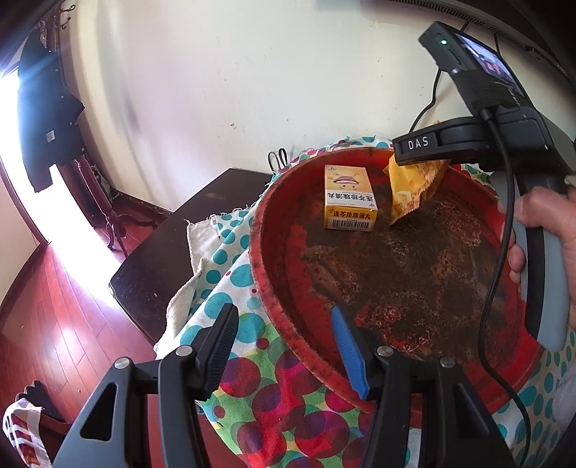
(1) Find the yellow medicine box. Give the pixel, then the depth in cm.
Solution: x=349, y=202, 20 centimeters
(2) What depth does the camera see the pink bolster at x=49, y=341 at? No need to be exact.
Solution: I can't tell, because I don't see any pink bolster.
(3) More than 10 centimeters between the camera and the spotted tablecloth at x=230, y=277?
Solution: yes
(4) Does point x=221, y=231 appear deeper in the image than point x=394, y=327?
Solution: yes
(5) The packet at x=414, y=184 is less than 40 centimeters from camera, true?
Solution: yes
